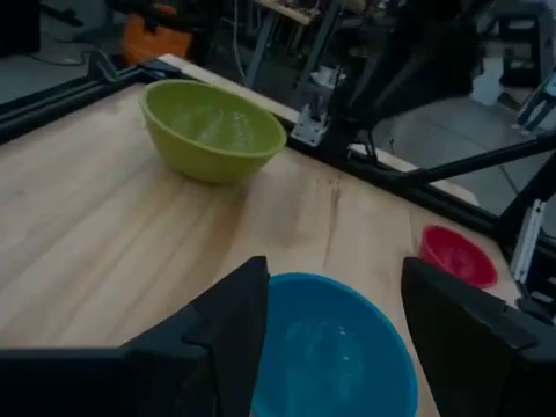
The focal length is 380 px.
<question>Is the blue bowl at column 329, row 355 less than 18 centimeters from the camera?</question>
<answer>no</answer>
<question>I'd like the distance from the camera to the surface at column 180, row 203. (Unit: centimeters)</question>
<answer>46.4 centimeters</answer>
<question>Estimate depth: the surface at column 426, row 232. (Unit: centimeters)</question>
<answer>52.1 centimeters</answer>
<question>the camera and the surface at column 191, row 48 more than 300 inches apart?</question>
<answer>no</answer>
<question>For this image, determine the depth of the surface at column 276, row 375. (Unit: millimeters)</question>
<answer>320 millimeters</answer>
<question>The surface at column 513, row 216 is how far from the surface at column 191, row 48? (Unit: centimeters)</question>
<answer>244.2 centimeters</answer>
